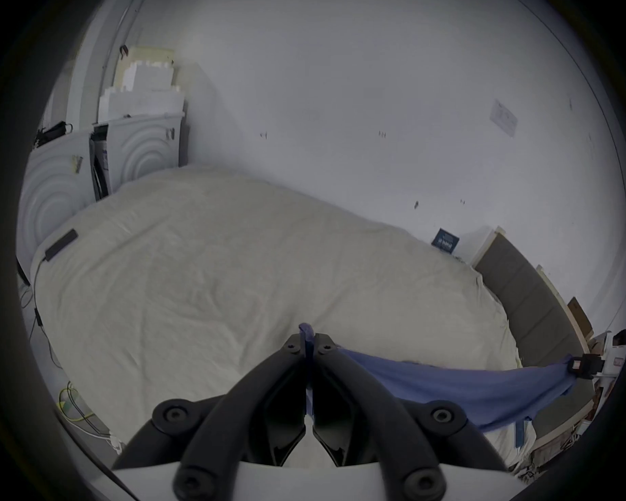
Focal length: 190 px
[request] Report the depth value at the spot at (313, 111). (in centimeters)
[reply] 86.7 cm
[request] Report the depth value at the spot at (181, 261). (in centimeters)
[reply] 42.6 cm
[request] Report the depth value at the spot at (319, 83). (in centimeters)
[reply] 77.4 cm
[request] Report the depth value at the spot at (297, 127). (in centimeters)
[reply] 93.4 cm
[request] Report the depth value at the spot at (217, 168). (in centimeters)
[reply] 103.1 cm
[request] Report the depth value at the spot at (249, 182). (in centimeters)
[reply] 97.6 cm
